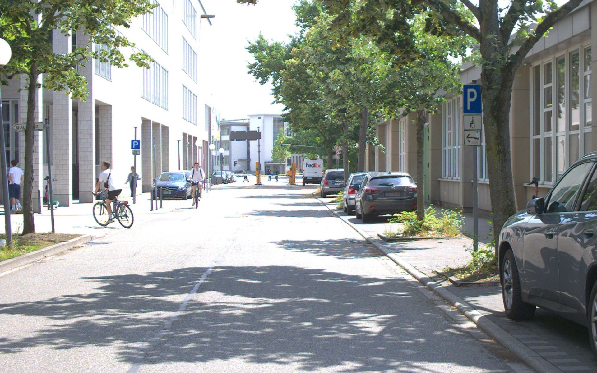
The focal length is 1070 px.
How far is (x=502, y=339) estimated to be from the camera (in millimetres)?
9667

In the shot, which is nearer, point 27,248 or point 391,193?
point 27,248

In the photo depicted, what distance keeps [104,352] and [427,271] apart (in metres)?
7.99

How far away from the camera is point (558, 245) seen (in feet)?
29.8

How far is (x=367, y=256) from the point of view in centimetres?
1962

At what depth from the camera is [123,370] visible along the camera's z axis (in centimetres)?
824

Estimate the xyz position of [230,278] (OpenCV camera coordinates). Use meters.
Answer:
(-0.93, 1.35, 15.19)

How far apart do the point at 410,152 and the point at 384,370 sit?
49.8 meters

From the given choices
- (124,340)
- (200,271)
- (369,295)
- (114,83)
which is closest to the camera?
(124,340)

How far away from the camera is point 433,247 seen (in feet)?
68.8

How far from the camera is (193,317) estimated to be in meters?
11.1

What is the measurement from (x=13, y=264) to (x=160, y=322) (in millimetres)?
7117

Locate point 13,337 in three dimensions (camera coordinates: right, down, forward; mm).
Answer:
(-2628, 1432, 9901)

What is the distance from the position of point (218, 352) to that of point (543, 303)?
303cm

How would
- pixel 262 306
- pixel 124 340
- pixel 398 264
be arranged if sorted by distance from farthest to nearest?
pixel 398 264 > pixel 262 306 > pixel 124 340

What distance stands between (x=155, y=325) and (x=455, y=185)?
103 feet

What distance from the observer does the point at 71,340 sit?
31.5ft

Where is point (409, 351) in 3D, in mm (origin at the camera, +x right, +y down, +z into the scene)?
(979, 1449, 9196)

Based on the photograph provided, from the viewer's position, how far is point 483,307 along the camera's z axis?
1179cm

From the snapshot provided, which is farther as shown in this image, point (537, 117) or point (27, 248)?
point (537, 117)

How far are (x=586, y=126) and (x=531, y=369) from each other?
16029 mm

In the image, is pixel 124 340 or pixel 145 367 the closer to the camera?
pixel 145 367

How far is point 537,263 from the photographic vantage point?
973cm
